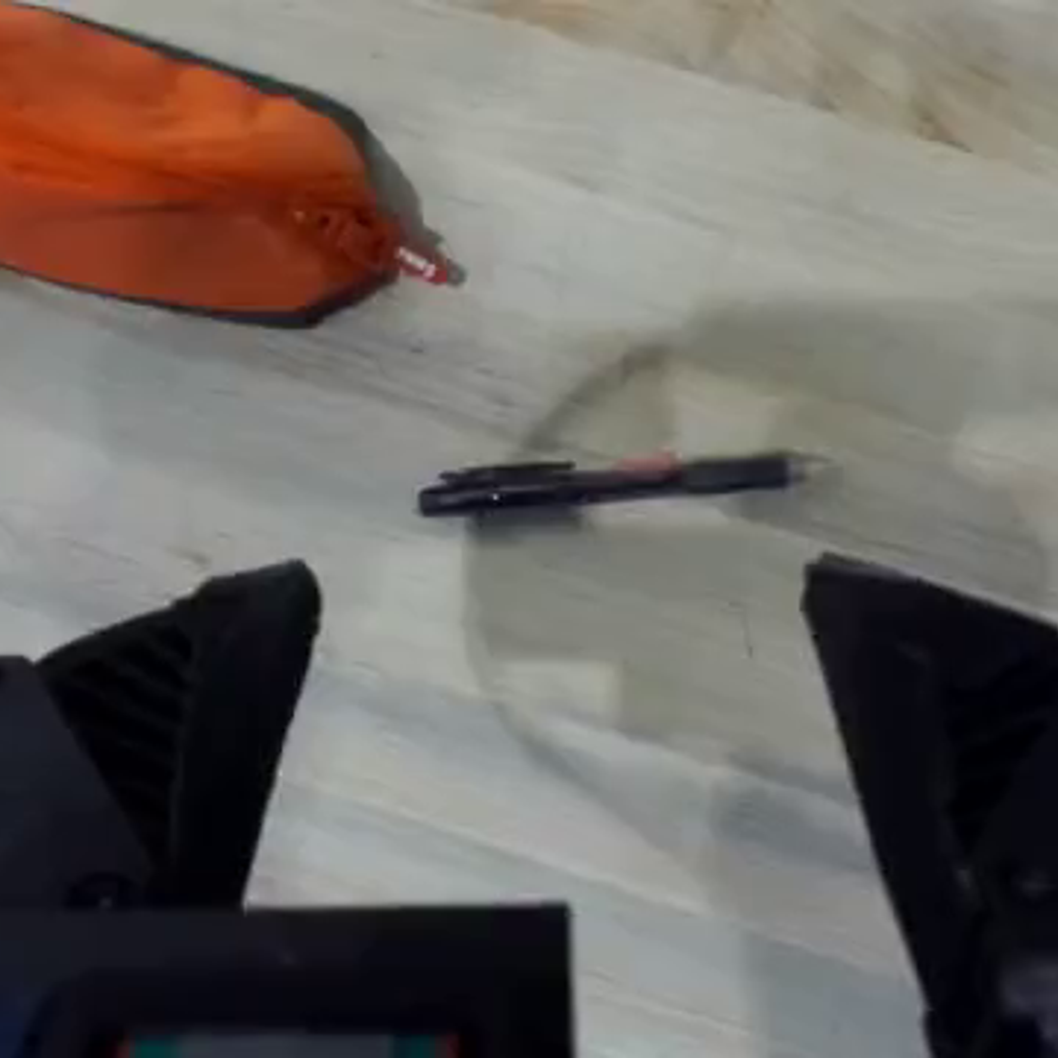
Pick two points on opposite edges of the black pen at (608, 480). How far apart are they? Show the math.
Physical size ≈ 13.8 cm
Opposite edges: (420, 495), (818, 464)
Apparent size = √((818 − 420)² + (495 − 464)²) = 399 px
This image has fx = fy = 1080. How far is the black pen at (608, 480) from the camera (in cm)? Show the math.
Depth = focal length × physical size ÷ apparent size = 1080 × 13.8 ÷ 399 = 37.4 cm
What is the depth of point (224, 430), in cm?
38.7
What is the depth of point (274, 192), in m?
0.307
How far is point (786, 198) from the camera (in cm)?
35.8
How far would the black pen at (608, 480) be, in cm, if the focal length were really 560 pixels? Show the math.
Depth = focal length × physical size ÷ apparent size = 560 × 13.8 ÷ 399 = 19.4 cm
